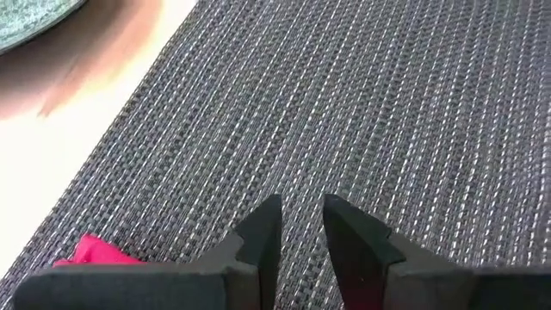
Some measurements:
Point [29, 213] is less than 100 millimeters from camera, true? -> no
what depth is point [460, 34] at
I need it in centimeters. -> 18.7 centimeters
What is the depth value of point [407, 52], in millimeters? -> 182 millimeters
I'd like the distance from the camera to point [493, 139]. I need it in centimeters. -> 16.1 centimeters
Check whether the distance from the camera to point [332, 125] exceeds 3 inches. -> yes
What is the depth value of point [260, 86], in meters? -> 0.172 meters
